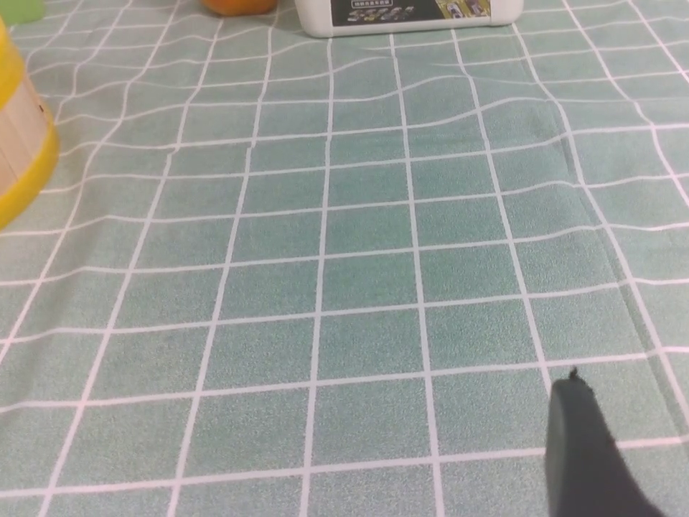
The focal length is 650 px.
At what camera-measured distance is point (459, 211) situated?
345mm

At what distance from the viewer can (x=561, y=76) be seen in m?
0.437

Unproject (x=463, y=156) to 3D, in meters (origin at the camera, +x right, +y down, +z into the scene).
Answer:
(0.070, -0.060, 0.382)

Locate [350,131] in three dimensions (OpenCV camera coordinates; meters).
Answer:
(0.004, -0.082, 0.422)

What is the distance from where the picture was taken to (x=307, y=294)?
315mm

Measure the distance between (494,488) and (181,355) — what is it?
150 millimetres

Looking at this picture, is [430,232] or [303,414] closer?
[303,414]

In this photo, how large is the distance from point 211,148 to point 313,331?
18.5cm

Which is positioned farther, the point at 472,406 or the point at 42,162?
the point at 42,162

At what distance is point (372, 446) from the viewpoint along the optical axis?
247 millimetres

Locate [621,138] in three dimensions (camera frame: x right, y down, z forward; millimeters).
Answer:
(162, -70, 372)

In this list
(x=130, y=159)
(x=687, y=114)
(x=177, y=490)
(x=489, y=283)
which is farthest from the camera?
(x=130, y=159)

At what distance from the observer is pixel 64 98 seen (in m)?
0.520

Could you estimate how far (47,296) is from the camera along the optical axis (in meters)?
0.345

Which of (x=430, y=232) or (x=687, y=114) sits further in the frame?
(x=687, y=114)

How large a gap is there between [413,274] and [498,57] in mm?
232

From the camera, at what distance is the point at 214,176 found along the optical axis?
1.331ft

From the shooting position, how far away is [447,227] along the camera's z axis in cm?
33.6

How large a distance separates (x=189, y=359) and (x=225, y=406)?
1.36 inches

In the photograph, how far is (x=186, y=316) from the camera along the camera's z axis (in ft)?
1.041

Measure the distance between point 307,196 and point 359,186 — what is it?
0.030 metres

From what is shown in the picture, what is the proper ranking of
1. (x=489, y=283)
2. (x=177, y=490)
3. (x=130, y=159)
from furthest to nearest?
(x=130, y=159) → (x=489, y=283) → (x=177, y=490)

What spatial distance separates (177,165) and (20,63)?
0.108 metres
